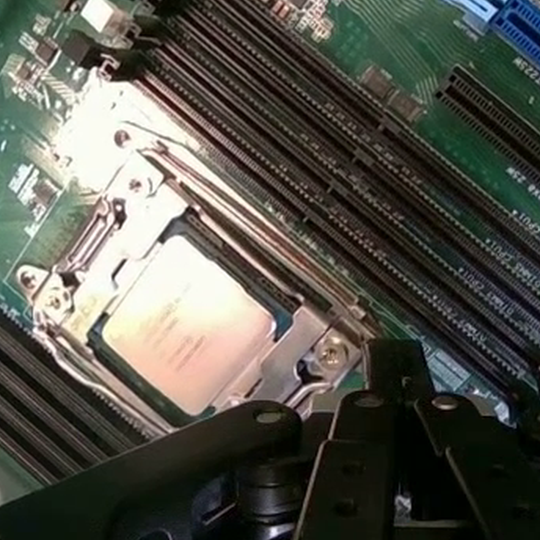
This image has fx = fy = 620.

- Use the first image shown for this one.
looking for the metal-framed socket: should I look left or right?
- left
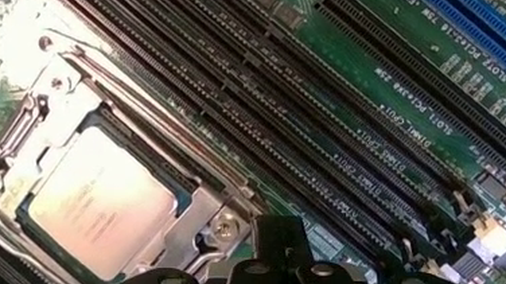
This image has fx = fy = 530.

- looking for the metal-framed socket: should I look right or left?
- left
